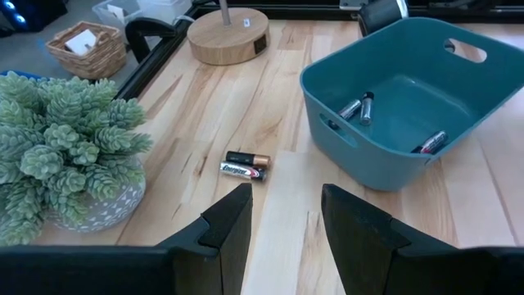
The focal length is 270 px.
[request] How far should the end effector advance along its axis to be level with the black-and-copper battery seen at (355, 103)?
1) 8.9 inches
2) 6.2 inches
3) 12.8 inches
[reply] 1
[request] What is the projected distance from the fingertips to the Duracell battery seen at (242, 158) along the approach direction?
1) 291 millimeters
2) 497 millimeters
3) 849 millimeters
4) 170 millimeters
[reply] 4
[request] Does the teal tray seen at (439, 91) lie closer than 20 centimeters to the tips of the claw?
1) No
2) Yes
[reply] 1
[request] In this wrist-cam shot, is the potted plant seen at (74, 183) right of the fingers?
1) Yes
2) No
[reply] 2
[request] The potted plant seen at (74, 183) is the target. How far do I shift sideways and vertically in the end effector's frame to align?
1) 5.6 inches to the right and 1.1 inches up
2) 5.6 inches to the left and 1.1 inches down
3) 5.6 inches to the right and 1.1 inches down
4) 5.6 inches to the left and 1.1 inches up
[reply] 2
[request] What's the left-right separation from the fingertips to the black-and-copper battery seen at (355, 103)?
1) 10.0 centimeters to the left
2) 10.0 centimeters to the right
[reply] 2
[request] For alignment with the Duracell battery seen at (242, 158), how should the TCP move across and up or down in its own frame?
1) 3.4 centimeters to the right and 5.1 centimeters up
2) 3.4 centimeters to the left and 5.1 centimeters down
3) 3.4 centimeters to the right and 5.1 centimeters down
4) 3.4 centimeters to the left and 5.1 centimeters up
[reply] 2
